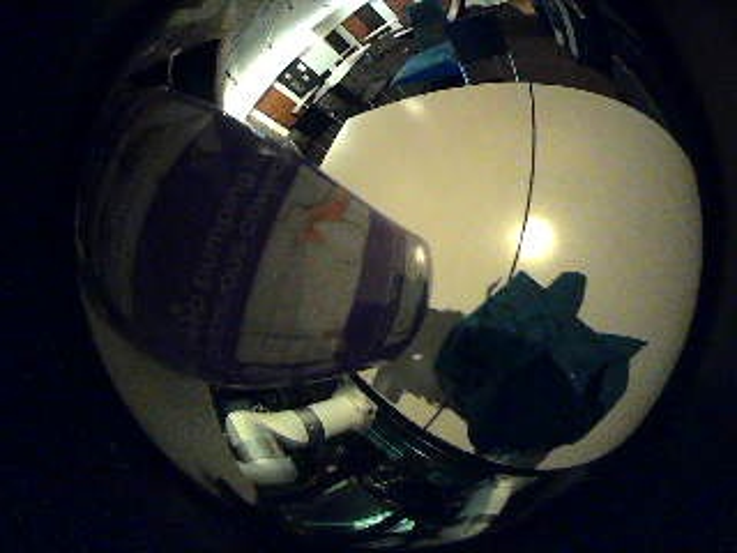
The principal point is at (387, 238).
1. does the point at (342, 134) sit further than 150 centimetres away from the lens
No.
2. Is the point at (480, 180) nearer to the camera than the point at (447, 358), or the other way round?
The point at (447, 358).
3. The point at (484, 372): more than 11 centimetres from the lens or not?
Yes.
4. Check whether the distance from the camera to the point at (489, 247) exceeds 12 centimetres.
Yes.
